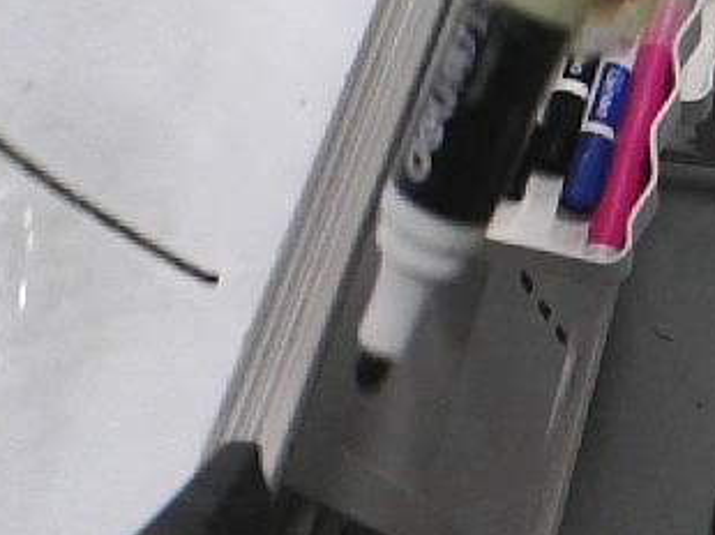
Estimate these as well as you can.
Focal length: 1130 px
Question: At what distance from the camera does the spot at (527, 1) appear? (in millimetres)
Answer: I'd say 130 millimetres.

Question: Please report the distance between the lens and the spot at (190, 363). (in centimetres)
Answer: It's 27.3 centimetres away.

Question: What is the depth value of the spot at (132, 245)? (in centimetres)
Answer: Maybe 27.0 centimetres.

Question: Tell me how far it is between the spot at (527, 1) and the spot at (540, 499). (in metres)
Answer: Roughly 0.559 metres in a straight line.

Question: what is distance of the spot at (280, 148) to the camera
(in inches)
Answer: Its depth is about 11.4 inches.

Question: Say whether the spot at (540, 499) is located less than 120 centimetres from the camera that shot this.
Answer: Yes.

